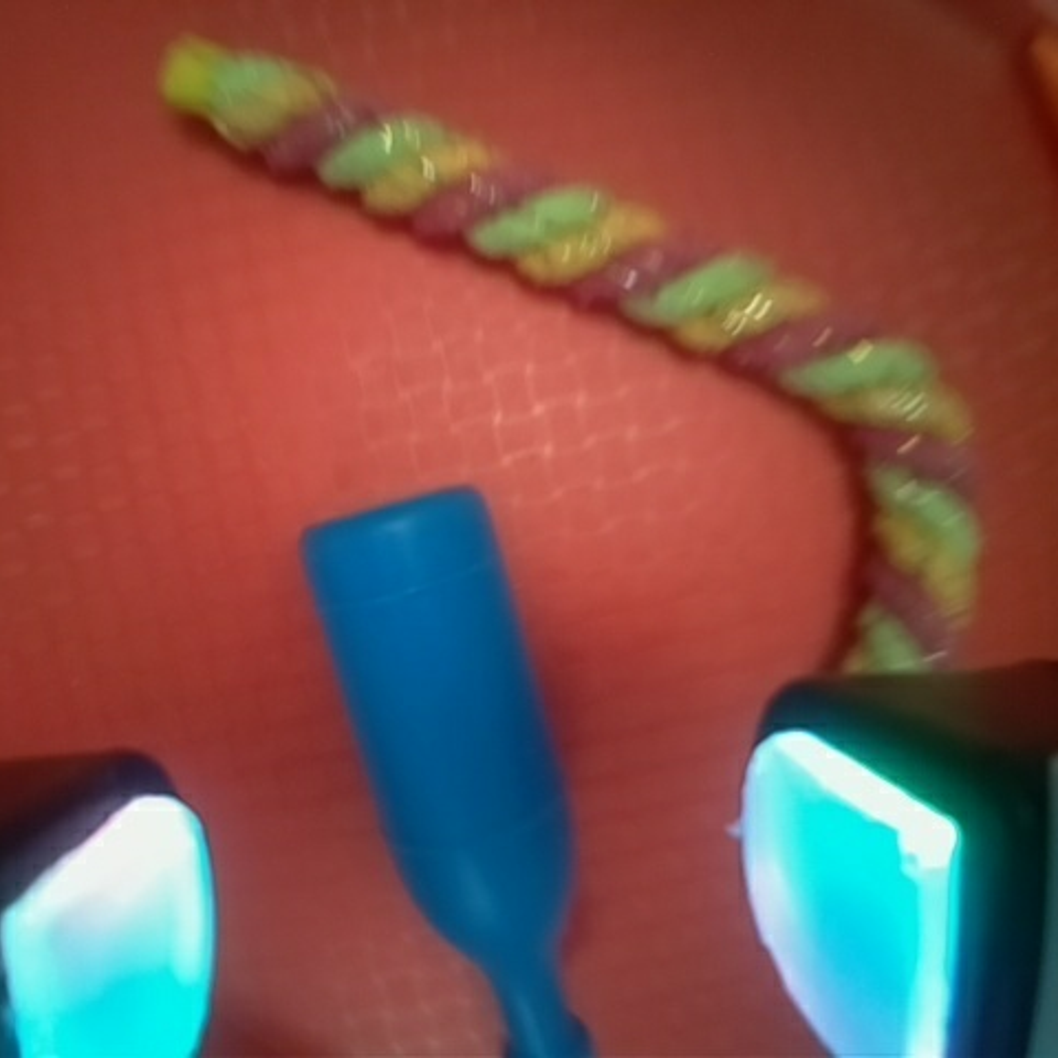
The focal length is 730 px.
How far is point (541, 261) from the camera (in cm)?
12.8
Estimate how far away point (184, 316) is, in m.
0.14
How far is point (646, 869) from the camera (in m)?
0.14
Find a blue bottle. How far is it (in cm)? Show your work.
Location: (408, 583)
Edge pixels: (380, 812), (555, 762)
Apparent span = sqrt((555 - 380)^2 + (812 - 762)^2) = 182 px
Real span ≈ 2.9 cm
Distance from the camera = focal length * real span / apparent span = 730 * 2.9 / 182 = 11.6 cm
